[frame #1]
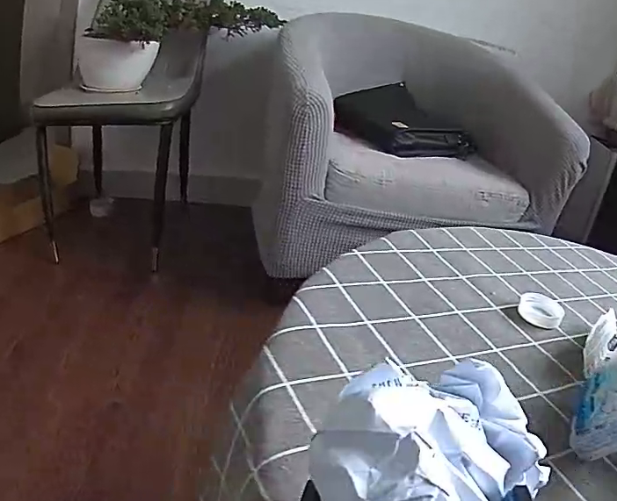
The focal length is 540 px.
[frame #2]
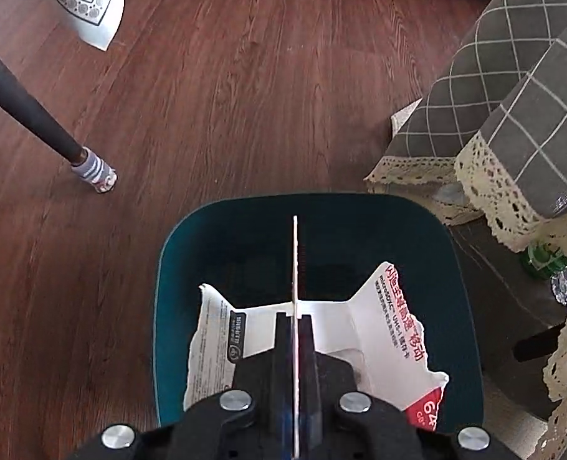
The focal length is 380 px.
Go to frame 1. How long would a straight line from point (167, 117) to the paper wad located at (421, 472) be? 125.8 cm or so.
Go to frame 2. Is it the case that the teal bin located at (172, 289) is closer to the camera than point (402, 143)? yes
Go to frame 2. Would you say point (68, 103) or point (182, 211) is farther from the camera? I'd go with point (68, 103).
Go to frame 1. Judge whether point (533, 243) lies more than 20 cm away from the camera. yes
